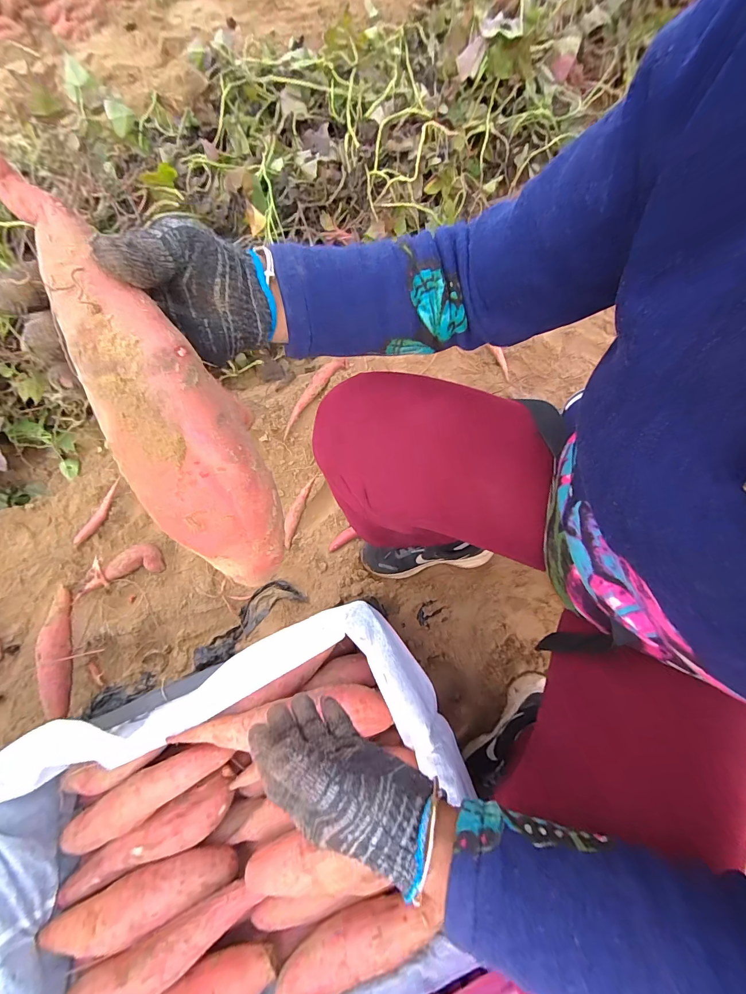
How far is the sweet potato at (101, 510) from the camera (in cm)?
79.6
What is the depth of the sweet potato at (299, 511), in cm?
78.1
